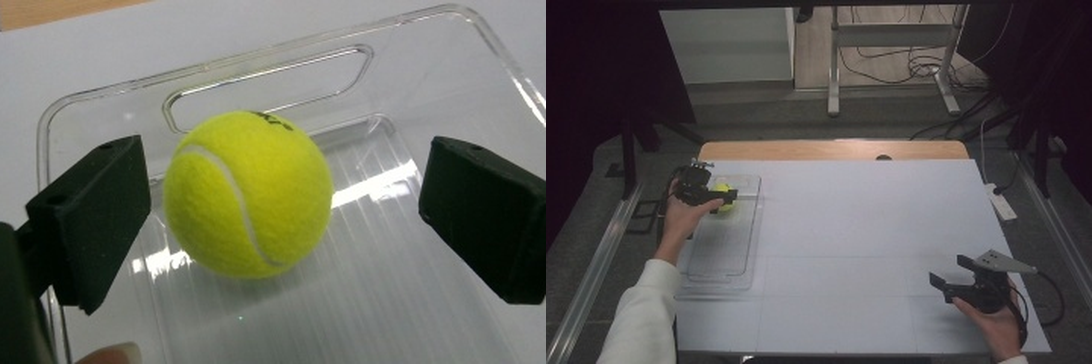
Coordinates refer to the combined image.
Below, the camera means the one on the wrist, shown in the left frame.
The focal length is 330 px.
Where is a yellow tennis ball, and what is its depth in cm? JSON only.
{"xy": [246, 194], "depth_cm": 10.9}
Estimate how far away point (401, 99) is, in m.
0.193
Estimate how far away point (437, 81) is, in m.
0.199
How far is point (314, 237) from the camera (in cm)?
12.6
